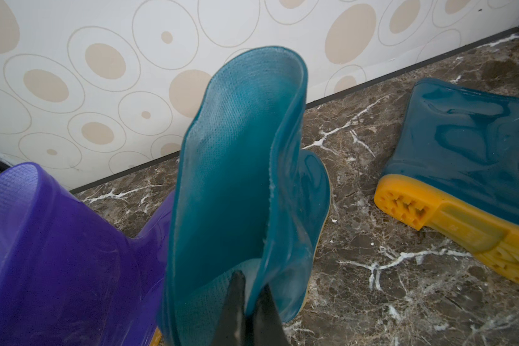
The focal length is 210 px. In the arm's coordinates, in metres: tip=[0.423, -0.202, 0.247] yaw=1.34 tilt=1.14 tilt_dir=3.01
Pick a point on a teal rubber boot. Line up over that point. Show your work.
Teal rubber boot: pixel (452, 185)
Going straight down, the gripper lands at: (284, 316)
Error right in the image ≈ 0.229 m
Error up in the image ≈ 0.119 m
Image right, in the arm's axes = (cos(yaw), sin(yaw)) = (cos(1.34), sin(1.34)) = (0.229, 0.973)
Image up, in the arm's axes = (-sin(yaw), cos(yaw)) = (-0.973, 0.229)
Move = error right × image right + error up × image up = 0.229 × (0.229, 0.973) + 0.119 × (-0.973, 0.229) = (-0.063, 0.250) m
Goal = tip + move = (0.423, -0.202) + (-0.063, 0.250) = (0.360, 0.048) m
Length of the move = √((-0.063)² + 0.250²) = 0.258 m
Lined up before moving (within 0.02 m)? 0.258 ≥ 0.02, so no
